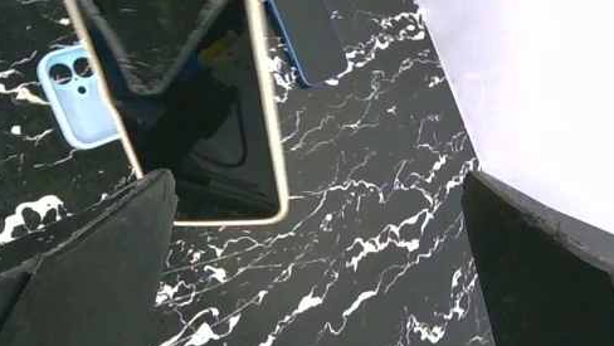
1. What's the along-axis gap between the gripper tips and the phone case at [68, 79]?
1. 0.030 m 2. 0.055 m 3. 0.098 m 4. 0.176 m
4. 0.176 m
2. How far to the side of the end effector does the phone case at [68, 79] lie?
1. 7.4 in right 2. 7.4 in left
2. 7.4 in left
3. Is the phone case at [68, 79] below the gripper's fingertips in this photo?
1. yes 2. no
2. no
